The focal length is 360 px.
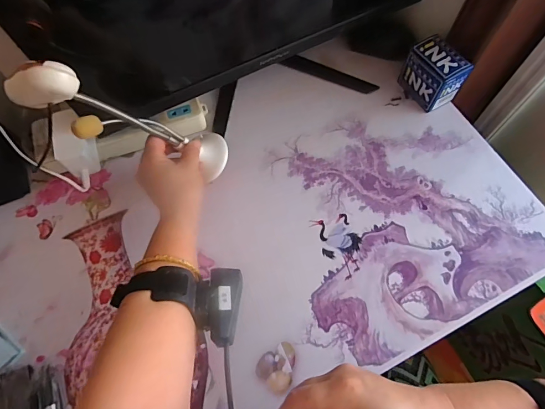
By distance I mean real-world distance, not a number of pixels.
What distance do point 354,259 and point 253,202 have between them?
15.3cm

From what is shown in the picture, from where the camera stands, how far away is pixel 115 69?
0.451 m

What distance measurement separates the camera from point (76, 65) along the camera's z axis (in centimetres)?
42.4

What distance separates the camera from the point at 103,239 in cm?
47.5

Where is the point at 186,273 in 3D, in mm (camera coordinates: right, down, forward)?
(-80, 65, 338)

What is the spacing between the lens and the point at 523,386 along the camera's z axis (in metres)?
0.283

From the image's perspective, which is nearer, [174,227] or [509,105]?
[174,227]

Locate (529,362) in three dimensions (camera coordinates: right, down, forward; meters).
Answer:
(0.425, 0.261, 0.586)

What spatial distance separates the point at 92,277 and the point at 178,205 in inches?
6.56

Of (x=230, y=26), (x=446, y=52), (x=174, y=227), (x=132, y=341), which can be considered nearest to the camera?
(x=132, y=341)

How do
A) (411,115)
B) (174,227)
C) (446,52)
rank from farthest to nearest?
1. (411,115)
2. (446,52)
3. (174,227)

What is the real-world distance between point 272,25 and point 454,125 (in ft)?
1.135

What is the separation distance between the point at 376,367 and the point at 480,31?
0.429 meters

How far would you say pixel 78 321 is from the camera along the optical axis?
435mm

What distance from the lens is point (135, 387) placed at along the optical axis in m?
0.254

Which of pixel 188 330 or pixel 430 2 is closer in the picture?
pixel 188 330

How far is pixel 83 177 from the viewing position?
1.491 feet

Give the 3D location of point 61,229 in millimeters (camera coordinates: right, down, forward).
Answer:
(-279, 34, 481)

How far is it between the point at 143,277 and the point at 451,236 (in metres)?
0.368

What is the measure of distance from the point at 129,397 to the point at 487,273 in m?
0.408

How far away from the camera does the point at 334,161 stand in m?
0.504

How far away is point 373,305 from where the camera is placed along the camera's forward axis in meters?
0.427

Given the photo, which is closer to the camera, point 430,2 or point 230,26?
point 430,2
